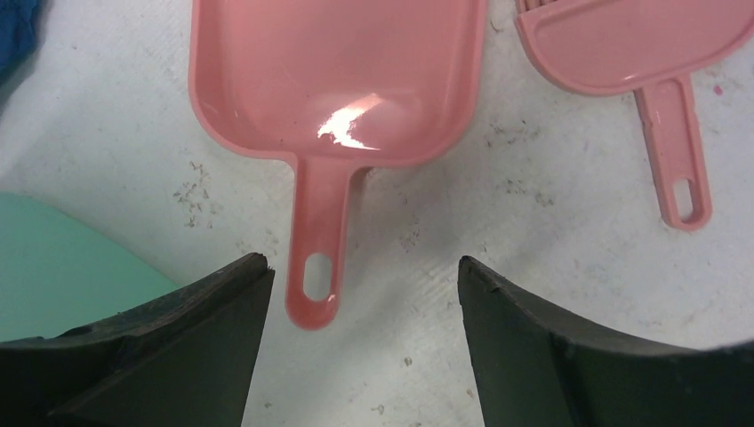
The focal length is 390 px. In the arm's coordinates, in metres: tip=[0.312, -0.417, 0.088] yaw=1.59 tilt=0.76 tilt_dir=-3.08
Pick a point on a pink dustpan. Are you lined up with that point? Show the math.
Pink dustpan: at (333, 82)
Going straight down, the gripper lands at: (373, 232)
Offset right in the image ≈ -0.020 m
Offset up in the image ≈ 0.081 m
Image right, in the arm's axes = (cos(yaw), sin(yaw)) = (cos(1.59), sin(1.59)) = (-0.019, 1.000)
Image up, in the arm's axes = (-sin(yaw), cos(yaw)) = (-1.000, -0.019)
Move = offset right × image right + offset up × image up = -0.020 × (-0.019, 1.000) + 0.081 × (-1.000, -0.019) = (-0.081, -0.022) m
New position = tip + move = (0.312, -0.417) + (-0.081, -0.022) = (0.231, -0.439) m
Length of the move = √((-0.081)² + (-0.022)²) = 0.084 m
Lined up (within 0.02 m)? 0.084 ≥ 0.02, so no
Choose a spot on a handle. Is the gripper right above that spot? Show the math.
Handle: at (663, 98)
Going straight down, the gripper lands at: (373, 232)
Offset right in the image ≈ 0.150 m
Offset up in the image ≈ 0.072 m
Image right, in the arm's axes = (cos(yaw), sin(yaw)) = (cos(1.59), sin(1.59)) = (-0.019, 1.000)
Image up, in the arm's axes = (-sin(yaw), cos(yaw)) = (-1.000, -0.019)
Move = offset right × image right + offset up × image up = 0.150 × (-0.019, 1.000) + 0.072 × (-1.000, -0.019) = (-0.075, 0.149) m
New position = tip + move = (0.312, -0.417) + (-0.075, 0.149) = (0.237, -0.268) m
Length of the move = √((-0.075)² + 0.149²) = 0.167 m
Lined up (within 0.02 m)? 0.167 ≥ 0.02, so no
